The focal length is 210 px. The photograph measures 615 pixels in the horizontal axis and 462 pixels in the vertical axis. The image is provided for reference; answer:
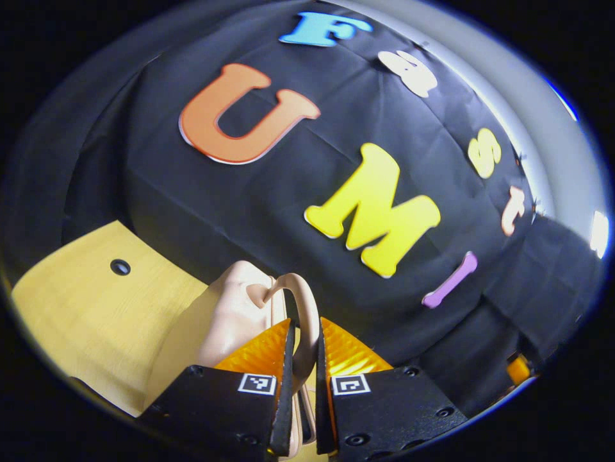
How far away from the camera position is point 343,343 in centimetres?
9.6

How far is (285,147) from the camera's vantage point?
38.4 centimetres

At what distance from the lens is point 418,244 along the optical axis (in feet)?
1.636

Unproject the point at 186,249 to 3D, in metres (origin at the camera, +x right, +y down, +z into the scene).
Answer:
(-0.304, 0.051, 0.444)

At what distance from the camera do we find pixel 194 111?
0.322 meters

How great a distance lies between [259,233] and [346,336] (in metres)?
0.374

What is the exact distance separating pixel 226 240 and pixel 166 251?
187 millimetres

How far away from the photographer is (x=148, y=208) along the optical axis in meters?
0.391

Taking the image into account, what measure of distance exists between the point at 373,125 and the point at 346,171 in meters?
0.141

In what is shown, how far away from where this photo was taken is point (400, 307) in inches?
23.17

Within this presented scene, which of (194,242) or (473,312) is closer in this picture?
(194,242)

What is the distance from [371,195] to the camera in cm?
43.8

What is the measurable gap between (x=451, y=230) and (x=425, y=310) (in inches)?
14.28

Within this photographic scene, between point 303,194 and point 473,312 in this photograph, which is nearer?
point 303,194

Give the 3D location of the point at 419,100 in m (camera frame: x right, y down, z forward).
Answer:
(0.280, -0.377, 0.352)

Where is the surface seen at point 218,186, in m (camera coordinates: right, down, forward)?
(-0.191, -0.109, 0.399)

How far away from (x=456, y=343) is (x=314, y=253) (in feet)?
2.533

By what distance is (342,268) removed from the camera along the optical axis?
50.6 centimetres

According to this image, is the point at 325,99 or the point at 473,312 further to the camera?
the point at 473,312

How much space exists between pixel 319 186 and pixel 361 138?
0.155m

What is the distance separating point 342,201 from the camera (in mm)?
438
